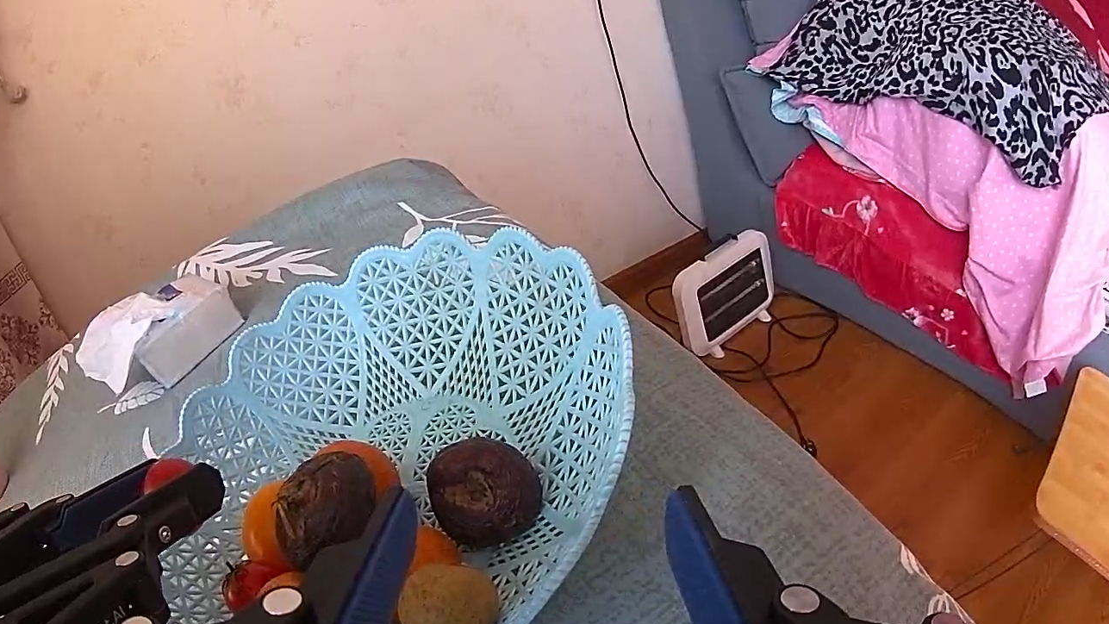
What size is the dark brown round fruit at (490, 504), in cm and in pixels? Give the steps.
Real size ≈ 3.7 cm
Edge pixels: (462, 441), (506, 539)
Apparent size = sqrt((506 - 462)^2 + (539 - 441)^2) = 107 px
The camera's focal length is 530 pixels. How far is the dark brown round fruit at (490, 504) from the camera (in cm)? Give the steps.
Distance from the camera = focal length * real size / apparent size = 530 * 3.7 / 107 = 18.3 cm
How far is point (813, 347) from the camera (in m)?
1.19
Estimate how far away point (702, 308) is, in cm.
122.0
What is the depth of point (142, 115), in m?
0.79
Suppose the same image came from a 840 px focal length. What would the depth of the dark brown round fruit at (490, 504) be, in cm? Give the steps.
Distance from the camera = focal length * real size / apparent size = 840 * 3.7 / 107 = 29.0 cm
